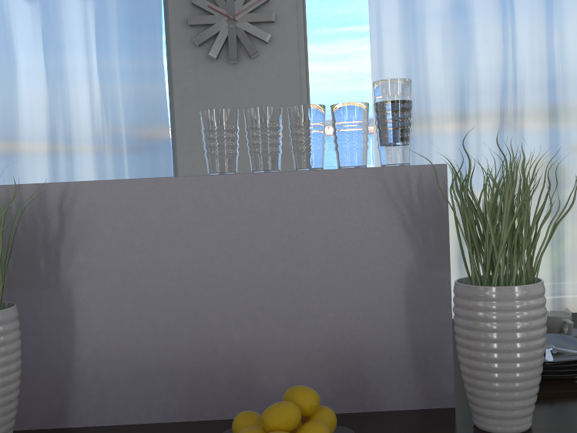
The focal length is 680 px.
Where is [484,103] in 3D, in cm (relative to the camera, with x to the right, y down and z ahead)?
(120, -69, 417)

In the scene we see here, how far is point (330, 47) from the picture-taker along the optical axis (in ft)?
14.2

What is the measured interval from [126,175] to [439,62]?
79.5 inches

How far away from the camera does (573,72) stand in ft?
13.7

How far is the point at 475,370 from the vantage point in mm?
1101

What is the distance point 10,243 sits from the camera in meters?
1.23

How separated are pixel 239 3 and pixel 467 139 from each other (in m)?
1.59

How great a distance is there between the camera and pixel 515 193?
13.8 ft

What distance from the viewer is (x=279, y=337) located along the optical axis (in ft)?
4.06

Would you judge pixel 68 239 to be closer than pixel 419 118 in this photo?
Yes

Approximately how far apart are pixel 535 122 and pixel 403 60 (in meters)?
0.89

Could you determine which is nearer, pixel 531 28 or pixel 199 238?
pixel 199 238

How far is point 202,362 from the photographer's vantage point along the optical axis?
1238 millimetres

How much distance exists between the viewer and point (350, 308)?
4.06 ft

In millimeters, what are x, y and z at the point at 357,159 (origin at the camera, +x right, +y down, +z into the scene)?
(127, -105, 1250)

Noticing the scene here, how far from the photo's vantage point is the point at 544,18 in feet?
13.5

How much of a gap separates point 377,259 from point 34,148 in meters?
3.42

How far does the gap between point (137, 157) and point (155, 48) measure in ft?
2.17

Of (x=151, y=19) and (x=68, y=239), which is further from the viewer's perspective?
(x=151, y=19)

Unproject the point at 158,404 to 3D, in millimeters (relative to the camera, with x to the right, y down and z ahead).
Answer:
(-238, 344, 1241)

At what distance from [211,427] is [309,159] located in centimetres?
51
